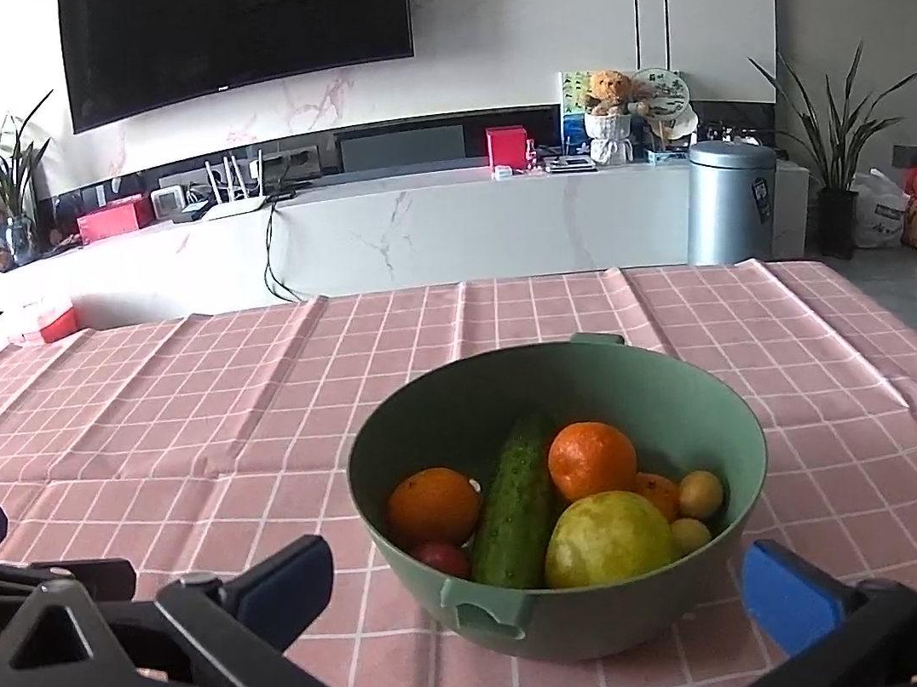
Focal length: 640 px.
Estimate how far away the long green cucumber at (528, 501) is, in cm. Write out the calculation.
True span ≈ 3.3 cm
Endpoints: (486, 495), (553, 506)
Apparent span = √((553 − 486)² + (506 − 495)²) = 68 px
Depth = focal length × true span / apparent span = 640 × 3.3 / 68 = 31.1 cm
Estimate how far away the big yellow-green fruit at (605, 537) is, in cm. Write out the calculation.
True span ≈ 5.5 cm
Endpoints: (547, 550), (669, 525)
Apparent span = √((669 − 547)² + (550 − 525)²) = 125 px
Depth = focal length × true span / apparent span = 640 × 5.5 / 125 = 28.2 cm
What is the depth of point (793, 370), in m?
0.498
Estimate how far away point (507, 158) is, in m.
1.862
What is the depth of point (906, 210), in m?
2.025
